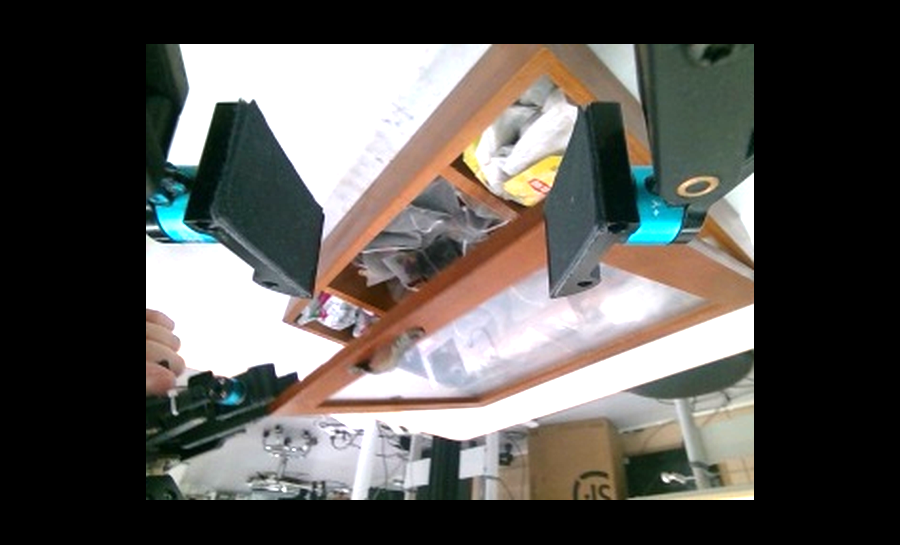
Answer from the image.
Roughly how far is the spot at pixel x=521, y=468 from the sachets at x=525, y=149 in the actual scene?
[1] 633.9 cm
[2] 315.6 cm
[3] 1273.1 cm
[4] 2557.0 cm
2
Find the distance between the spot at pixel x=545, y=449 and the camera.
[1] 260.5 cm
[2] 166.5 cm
1
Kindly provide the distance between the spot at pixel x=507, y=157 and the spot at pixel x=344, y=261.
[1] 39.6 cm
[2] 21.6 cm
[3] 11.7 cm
3
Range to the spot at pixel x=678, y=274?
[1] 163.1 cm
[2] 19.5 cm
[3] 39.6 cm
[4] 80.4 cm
2
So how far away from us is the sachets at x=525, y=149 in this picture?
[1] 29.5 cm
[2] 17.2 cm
2
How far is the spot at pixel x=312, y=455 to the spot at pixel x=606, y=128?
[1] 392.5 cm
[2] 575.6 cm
1
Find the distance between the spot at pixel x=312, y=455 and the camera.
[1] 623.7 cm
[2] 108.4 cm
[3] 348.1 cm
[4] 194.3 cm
3
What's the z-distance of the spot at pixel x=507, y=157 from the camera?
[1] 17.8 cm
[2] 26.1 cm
1
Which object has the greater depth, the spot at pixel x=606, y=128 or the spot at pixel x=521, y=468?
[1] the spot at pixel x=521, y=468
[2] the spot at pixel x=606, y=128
1
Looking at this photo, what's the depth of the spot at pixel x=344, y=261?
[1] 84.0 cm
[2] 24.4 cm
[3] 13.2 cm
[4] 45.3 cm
2
